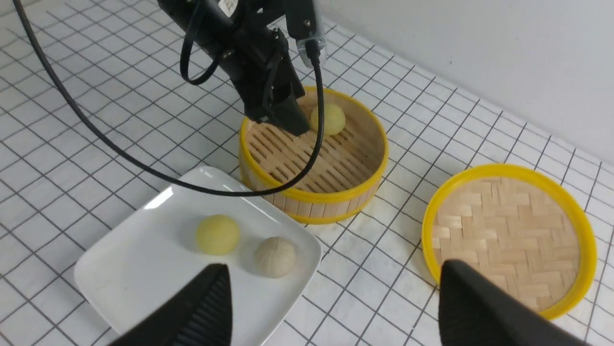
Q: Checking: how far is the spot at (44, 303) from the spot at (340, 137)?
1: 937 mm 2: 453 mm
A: 2
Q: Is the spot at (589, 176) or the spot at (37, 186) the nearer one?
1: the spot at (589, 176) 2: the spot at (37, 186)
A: 2
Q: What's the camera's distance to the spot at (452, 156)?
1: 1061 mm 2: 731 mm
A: 2
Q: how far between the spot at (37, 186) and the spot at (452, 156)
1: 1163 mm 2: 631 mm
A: 2
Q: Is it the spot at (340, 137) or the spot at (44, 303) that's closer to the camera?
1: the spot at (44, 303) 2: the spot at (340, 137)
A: 1
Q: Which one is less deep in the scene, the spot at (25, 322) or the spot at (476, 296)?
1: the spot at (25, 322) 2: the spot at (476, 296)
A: 2
